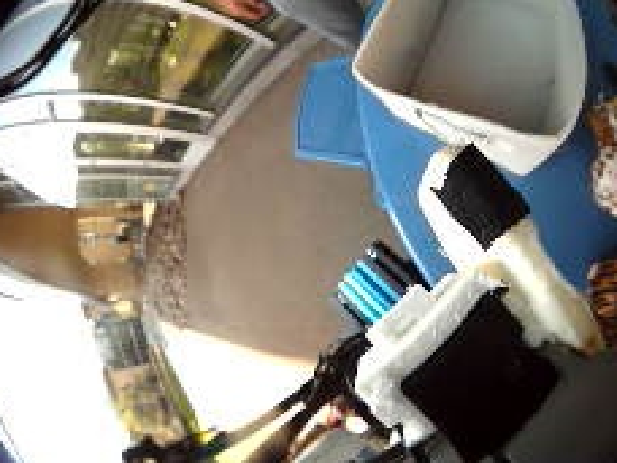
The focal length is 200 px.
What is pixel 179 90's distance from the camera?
168.0 centimetres

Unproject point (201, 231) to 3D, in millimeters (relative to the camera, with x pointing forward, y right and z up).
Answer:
(2898, -1621, -3)

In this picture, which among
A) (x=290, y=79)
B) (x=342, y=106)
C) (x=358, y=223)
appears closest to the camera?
(x=342, y=106)

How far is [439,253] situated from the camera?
28.4cm

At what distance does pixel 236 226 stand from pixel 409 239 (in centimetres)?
207.4

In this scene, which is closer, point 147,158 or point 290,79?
point 290,79

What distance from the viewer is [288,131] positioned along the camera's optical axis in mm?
1560

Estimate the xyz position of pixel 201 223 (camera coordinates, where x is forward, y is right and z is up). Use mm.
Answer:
(2880, -1613, 119)

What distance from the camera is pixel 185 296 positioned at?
386.5 centimetres

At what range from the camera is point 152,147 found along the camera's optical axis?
7.417 feet

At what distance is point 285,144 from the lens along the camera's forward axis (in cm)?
158.4

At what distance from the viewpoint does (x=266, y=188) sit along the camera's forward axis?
177.6 cm

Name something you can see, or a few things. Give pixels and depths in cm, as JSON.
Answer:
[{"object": "blue mat", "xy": [331, 112], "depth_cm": 74.0}, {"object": "tan floor", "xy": [247, 250], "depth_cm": 204.6}]

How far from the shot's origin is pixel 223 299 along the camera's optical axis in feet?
8.345

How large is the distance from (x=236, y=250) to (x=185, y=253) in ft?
6.733

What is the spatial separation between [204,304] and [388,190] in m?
3.576

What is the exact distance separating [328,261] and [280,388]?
1648mm

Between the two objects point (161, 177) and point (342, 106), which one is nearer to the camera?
point (342, 106)
